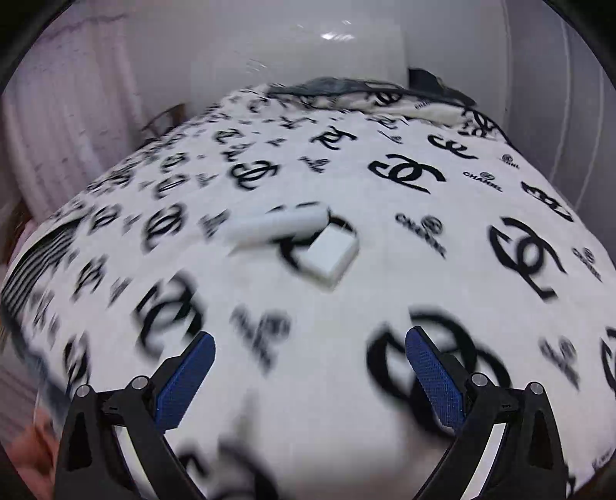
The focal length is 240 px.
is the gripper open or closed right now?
it's open

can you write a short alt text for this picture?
a gripper reaches over a bed with a logo-print sheet and two small white objects on it.

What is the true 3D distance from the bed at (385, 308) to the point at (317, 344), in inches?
Just about 2.4 inches.

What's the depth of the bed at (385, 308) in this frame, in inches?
Roughly 7.1 inches.

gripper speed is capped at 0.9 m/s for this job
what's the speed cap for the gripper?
0.9 m/s

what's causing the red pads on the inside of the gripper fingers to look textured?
the pads are blue, not red

